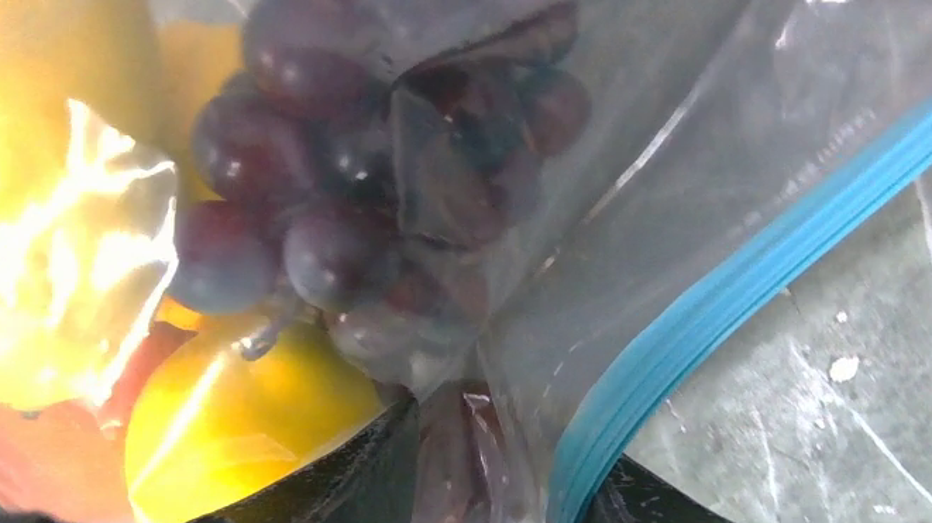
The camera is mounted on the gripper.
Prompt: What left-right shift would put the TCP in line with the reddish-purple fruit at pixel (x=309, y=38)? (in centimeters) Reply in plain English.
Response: Seen from the wrist camera, the reddish-purple fruit at pixel (x=309, y=38) is offset from the fingertips by 3.3 cm to the left.

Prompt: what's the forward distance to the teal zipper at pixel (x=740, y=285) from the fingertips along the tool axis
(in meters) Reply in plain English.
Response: Ignoring sideways offset, the teal zipper at pixel (x=740, y=285) is ahead of the fingertips along the gripper's pointing direction by 0.041 m.

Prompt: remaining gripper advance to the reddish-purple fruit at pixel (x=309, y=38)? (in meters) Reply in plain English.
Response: In the gripper's forward direction, the gap from the tips to the reddish-purple fruit at pixel (x=309, y=38) measures 0.036 m.

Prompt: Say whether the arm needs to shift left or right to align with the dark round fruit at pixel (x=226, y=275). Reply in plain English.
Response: Relative to the gripper, the dark round fruit at pixel (x=226, y=275) is on the left.

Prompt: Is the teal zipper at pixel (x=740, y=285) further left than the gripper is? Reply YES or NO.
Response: NO

